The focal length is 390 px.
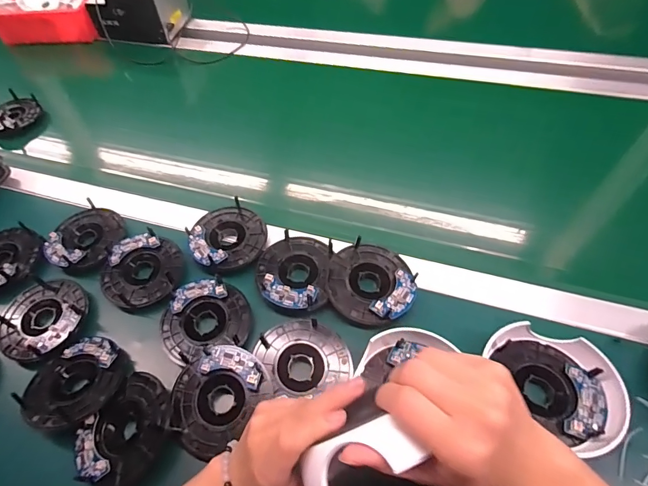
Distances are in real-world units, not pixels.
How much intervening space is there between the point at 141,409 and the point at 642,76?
0.96m

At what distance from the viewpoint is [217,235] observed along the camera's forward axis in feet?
1.65

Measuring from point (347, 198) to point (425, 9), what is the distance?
1.96 metres

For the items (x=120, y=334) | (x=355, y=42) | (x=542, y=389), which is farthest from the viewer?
(x=355, y=42)

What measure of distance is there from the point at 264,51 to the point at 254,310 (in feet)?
2.11

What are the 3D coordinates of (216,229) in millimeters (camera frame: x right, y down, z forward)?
(-144, -18, 503)

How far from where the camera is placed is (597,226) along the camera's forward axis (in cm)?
91.2

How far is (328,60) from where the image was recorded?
0.92m

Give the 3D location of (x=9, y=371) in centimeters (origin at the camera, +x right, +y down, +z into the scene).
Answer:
(-35.7, 14.6, 40.5)

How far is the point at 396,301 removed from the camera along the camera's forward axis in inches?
17.30

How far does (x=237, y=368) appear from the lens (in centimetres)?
39.0

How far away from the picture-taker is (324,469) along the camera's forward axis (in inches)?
8.81

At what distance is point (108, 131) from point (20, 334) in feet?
3.55

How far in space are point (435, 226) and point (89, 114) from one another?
3.945ft

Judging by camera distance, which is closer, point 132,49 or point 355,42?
point 132,49

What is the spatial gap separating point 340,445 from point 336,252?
0.28m

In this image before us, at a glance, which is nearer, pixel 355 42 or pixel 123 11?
pixel 123 11

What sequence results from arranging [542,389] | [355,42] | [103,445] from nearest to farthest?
[103,445]
[542,389]
[355,42]

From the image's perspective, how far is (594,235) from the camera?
909 millimetres

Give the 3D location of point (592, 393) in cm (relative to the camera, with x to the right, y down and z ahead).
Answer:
(24.6, 14.0, 38.7)

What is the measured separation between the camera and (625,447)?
38.1 centimetres

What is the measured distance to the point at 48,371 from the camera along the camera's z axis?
39.1 centimetres

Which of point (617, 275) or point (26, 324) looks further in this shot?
point (617, 275)
